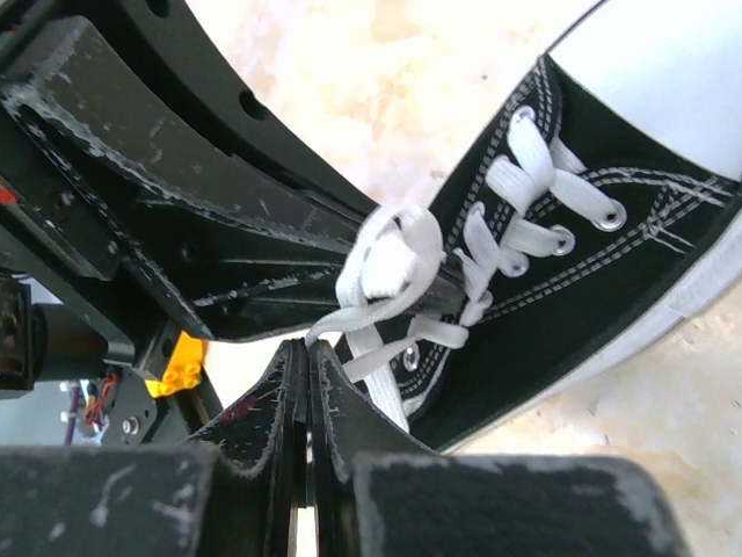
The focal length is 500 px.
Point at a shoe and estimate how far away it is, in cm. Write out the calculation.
Pixel: (619, 194)
Opposite edges: (500, 111), (691, 314)
Span in the image = sqrt((691 - 500)^2 + (314 - 111)^2) = 279 px
Real span ≈ 8.8 cm
Distance from the camera = focal length * real span / span in the image = 500 * 8.8 / 279 = 15.8 cm
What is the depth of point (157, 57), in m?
0.112
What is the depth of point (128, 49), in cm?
11.0
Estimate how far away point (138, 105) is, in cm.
10.5
